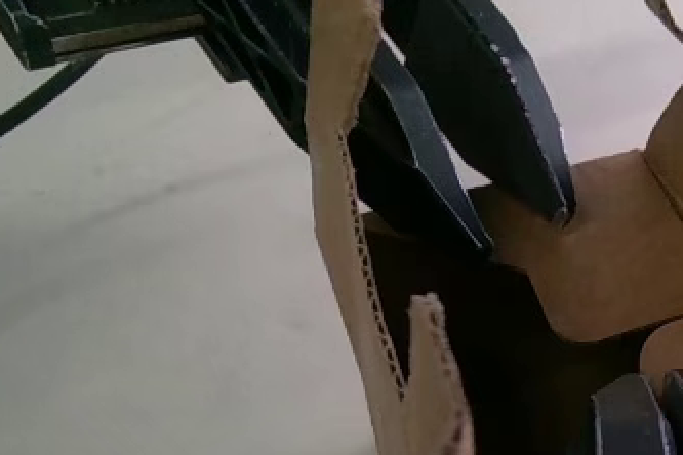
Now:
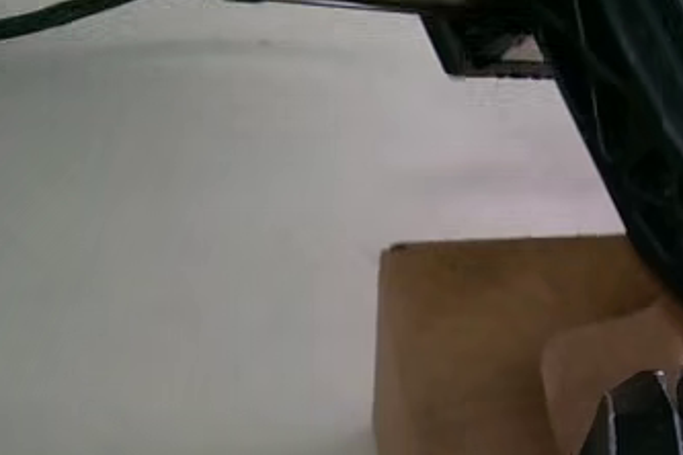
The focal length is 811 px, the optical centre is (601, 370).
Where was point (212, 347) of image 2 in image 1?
[169, 429]
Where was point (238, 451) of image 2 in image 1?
out of view
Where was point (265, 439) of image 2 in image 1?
out of view
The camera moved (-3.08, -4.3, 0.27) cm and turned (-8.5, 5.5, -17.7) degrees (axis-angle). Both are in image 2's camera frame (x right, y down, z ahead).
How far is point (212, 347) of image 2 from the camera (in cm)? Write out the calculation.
In image 1: (169, 429)
Lens distortion: small
With the camera's turn undone = (169, 429) rotated by (8.5, -5.5, 17.7) degrees = (80, 154)
Shift in y = 154 - 347 = -193 px
Pixels from centre = 154 - 370 = -216 px
Depth = (focal length * move down - pixels from centre * move ahead) / shift = (811 * (-4.3) - (-216) * 0.27) / (-193) = (-3487.3 - (-58.32)) / (-193) = -3428.98 / (-193) = 17.8 cm
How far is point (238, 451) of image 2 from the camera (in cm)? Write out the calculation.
In image 1: out of view, so can't triangulate
Estimated depth ~ 16.8 cm
